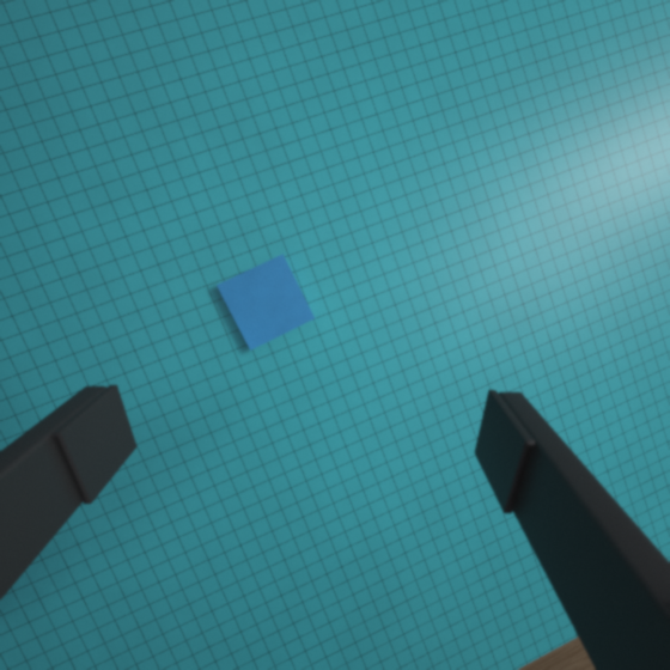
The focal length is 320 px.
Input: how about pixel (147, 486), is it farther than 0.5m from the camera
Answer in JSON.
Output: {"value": false}
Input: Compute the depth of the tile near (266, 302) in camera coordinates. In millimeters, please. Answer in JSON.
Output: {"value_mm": 203}
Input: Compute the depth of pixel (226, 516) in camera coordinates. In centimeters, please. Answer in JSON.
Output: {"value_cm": 21.0}
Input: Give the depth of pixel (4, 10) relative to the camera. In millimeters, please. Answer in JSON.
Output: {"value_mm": 183}
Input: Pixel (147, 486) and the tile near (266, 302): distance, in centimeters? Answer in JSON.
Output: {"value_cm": 13.7}
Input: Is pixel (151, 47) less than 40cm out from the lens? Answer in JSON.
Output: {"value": true}
